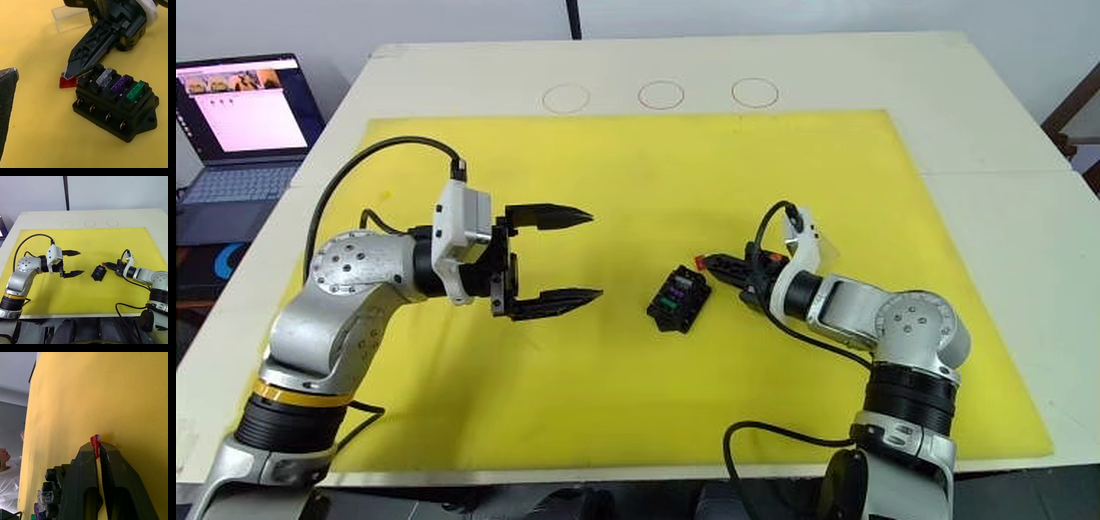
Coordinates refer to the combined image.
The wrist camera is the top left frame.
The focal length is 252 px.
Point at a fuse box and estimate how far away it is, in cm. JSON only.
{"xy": [115, 101], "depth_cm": 19.2}
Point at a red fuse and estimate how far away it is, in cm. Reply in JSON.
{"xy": [67, 82], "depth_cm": 24.9}
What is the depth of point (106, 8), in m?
0.243
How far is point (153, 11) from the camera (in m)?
0.242
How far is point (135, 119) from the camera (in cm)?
18.5
